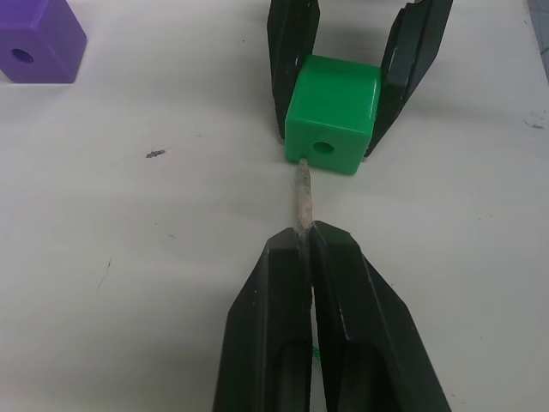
**I'd like the distance from the camera to the green block at pixel (334, 111). A rough figure will do.**
11 centimeters

**How far back from the lens is point (168, 342)? A rough figure will do.**
10 centimeters

**Which has the larger distance to the camera, point (353, 256) or point (112, 233)?**
Point (112, 233)

